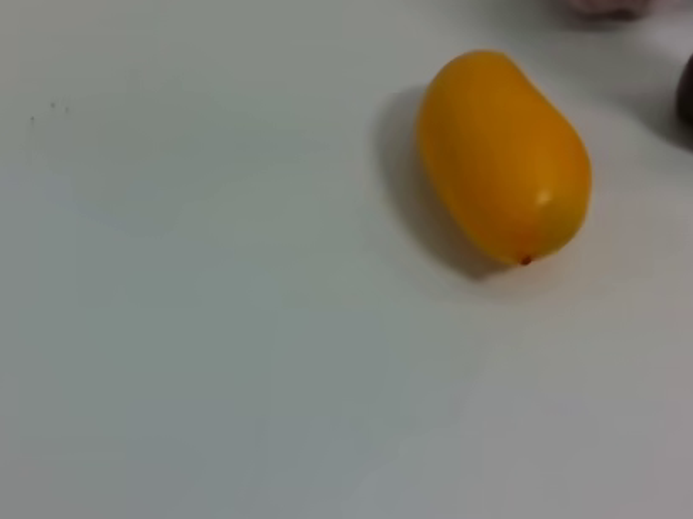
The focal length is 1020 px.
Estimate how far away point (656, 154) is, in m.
0.51
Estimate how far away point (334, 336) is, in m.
0.44
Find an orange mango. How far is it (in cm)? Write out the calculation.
Position in the image: (504, 155)
Edge pixels: (443, 206), (557, 111)
Size in the image = √((557 − 443)² + (206 − 111)²) = 148 px
True size ≈ 6.3 cm
Distance = focal length × true size ÷ size in the image = 1020 × 6.3 ÷ 148 = 43.4 cm
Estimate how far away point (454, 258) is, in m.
0.47
